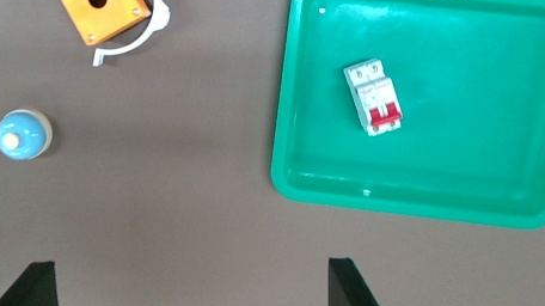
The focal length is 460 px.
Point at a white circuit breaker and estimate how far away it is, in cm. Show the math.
Location: (372, 91)
Opposite edges: (363, 62), (386, 131)
Span in pixels = sqrt((386 - 363)^2 + (131 - 62)^2) = 73 px
True span ≈ 7.6 cm
Depth = focal length * true span / span in pixels = 460 * 7.6 / 73 = 47.9 cm
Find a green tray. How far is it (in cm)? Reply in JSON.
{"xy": [491, 67], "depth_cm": 51.7}
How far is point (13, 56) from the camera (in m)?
0.569
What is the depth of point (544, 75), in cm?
51.2
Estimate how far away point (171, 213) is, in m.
0.590
